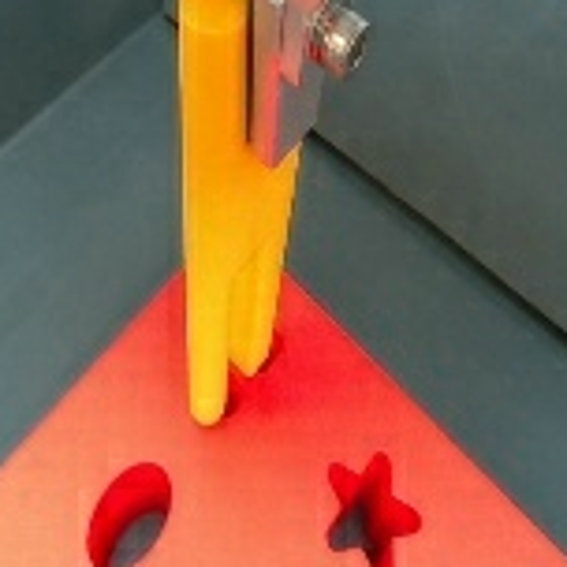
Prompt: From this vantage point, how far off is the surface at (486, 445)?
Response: Roughly 0.310 m from the viewpoint.

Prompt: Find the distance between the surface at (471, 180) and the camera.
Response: 0.346 m from the camera.

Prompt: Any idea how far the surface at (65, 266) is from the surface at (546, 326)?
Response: About 0.274 m, straight-line.

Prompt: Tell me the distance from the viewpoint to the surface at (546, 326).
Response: The camera is 0.344 m from the surface at (546, 326).

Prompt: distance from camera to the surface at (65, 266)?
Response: About 0.327 m.

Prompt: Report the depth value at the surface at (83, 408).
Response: Roughly 0.244 m.

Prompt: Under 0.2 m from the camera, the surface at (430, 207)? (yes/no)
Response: No.

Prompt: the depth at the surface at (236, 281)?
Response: 0.205 m from the camera.

